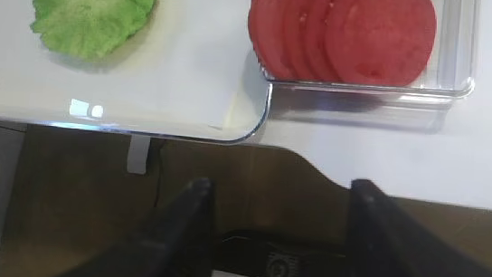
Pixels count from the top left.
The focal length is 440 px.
Q: How far must the arm move sideways so the gripper is aligned with the red tomato slice located at (382, 22)? Report lengths in centimeters. Tell me briefly.
A: About 6.7cm right.
Q: Measured only along the gripper's pointing direction, how far away from the fingertips is the red tomato slice located at (382, 22)? Report lengths in centimeters. Tell me briefly.
A: Around 18.8cm forward.
